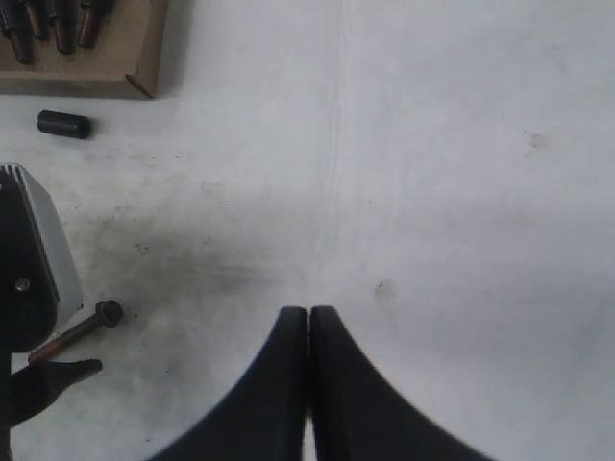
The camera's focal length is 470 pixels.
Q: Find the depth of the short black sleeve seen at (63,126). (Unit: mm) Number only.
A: 359
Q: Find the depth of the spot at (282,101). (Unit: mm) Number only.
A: 360
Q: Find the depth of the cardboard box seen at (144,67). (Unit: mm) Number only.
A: 346
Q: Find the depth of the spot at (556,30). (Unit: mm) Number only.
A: 346
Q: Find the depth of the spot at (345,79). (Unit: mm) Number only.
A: 358
